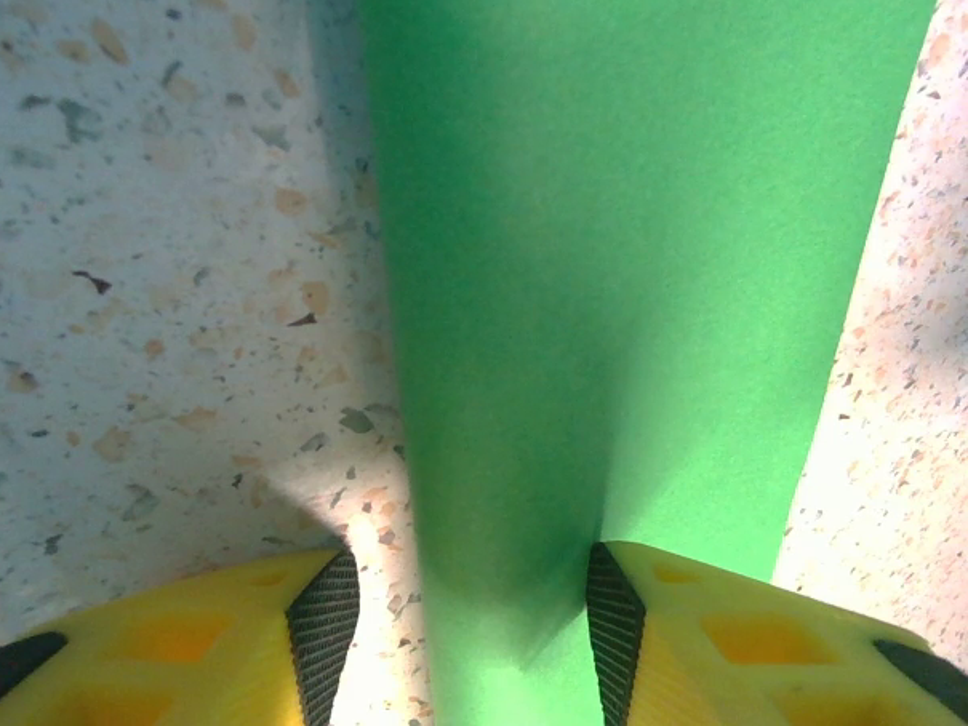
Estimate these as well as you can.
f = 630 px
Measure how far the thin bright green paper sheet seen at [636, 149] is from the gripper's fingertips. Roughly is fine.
64 millimetres
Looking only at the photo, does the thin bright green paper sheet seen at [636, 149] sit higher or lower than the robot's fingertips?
higher
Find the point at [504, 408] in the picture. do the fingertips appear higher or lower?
lower
